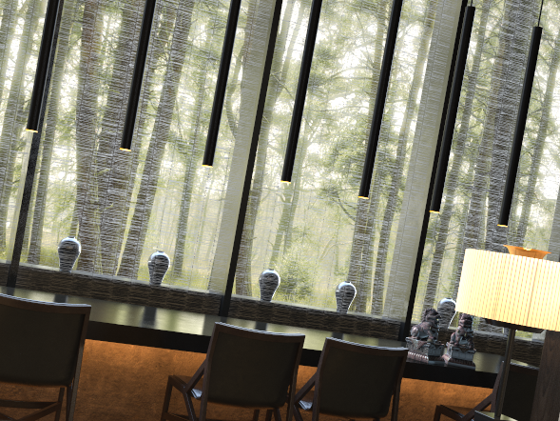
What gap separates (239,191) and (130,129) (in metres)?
1.70

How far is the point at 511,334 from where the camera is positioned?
2794 mm

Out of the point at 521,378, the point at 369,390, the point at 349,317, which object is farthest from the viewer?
the point at 349,317

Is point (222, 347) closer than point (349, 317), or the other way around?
point (222, 347)

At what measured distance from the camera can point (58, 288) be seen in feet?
18.1

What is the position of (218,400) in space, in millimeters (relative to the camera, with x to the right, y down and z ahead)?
(-290, 890, 3909)

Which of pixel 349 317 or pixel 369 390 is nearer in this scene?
pixel 369 390

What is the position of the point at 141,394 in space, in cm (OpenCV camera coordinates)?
(-75, 100, 449)

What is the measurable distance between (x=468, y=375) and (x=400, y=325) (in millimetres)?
1676

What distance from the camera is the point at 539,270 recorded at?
2.63m

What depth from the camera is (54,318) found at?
11.5 ft

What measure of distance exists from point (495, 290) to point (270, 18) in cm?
383

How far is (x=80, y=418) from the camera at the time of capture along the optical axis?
4361 mm

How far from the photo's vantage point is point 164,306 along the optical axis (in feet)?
19.1

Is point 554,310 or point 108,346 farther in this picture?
point 108,346

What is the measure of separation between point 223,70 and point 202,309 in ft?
6.49

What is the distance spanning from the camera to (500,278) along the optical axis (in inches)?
105

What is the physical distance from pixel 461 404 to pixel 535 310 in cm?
285

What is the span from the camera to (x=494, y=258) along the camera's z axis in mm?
2678

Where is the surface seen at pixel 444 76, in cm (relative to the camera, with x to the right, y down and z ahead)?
(126, -103, 666)

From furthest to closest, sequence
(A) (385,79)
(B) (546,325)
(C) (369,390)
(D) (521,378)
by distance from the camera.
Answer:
(A) (385,79) → (D) (521,378) → (C) (369,390) → (B) (546,325)

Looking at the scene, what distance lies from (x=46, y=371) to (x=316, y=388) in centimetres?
129

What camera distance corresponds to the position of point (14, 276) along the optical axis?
5358 mm
